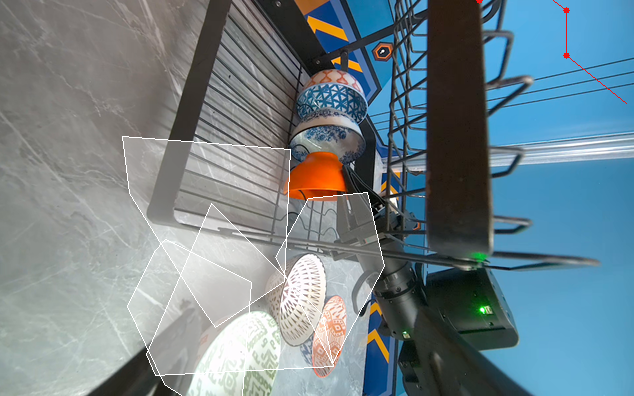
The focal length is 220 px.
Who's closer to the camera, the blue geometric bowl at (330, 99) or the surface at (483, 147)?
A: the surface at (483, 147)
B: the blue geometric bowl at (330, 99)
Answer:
A
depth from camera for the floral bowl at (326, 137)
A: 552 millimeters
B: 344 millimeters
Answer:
B
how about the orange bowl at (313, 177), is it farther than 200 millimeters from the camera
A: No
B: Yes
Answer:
B
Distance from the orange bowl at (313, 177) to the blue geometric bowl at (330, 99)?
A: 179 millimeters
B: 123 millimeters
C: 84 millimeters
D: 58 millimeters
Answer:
B
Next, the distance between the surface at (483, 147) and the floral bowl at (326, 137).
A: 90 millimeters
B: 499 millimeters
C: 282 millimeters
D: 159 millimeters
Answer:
C
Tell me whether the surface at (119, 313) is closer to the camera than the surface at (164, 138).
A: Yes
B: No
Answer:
A
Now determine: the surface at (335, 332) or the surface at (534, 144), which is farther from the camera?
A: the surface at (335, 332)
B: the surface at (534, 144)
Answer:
B
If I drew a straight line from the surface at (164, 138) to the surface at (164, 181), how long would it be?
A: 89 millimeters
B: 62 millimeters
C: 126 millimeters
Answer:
B
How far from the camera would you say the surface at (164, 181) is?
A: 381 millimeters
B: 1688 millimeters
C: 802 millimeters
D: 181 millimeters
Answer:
D
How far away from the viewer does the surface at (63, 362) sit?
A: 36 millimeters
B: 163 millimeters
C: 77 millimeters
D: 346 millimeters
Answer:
B
